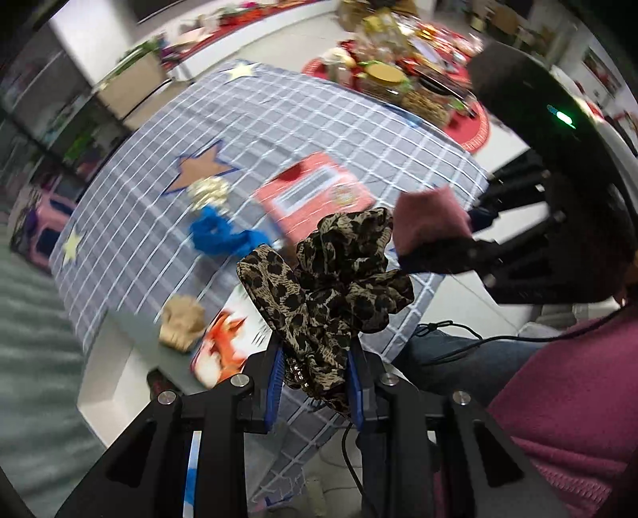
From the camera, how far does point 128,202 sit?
386 mm

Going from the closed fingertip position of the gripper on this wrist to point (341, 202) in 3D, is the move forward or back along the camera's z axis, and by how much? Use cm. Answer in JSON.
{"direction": "forward", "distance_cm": 6.7}

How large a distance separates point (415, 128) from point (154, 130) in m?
0.594

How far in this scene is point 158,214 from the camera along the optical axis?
1.230ft

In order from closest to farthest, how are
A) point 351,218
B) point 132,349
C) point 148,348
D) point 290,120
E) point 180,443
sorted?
point 180,443 → point 351,218 → point 148,348 → point 132,349 → point 290,120

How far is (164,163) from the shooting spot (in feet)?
1.329

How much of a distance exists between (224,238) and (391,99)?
575 millimetres

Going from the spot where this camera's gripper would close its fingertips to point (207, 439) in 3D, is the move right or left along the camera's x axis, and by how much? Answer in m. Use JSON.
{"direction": "left", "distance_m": 0.028}

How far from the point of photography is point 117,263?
35.5 cm

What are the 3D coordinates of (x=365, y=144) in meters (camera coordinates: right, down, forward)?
(0.094, -0.228, 0.393)

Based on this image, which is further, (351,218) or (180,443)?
(351,218)

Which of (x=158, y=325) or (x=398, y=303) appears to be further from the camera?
(x=158, y=325)

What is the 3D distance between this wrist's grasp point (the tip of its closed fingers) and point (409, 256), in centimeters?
9.5

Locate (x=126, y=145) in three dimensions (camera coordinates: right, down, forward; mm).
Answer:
(-470, -318, 419)

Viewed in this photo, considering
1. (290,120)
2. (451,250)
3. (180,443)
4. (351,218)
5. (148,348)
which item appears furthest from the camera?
(290,120)

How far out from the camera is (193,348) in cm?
31.2

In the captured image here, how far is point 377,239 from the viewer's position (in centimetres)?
9.7

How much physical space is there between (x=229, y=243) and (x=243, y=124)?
0.285m

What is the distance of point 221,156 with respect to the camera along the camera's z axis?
0.399 metres

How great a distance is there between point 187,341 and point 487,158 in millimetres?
1420

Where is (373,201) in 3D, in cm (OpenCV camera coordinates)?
(5.2, -6.0, 20.0)

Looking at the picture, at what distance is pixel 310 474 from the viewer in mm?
704

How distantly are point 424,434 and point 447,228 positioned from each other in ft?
0.463

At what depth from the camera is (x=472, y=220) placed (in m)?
0.154

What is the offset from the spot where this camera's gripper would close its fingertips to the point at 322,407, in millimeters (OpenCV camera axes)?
(13, 144, 156)
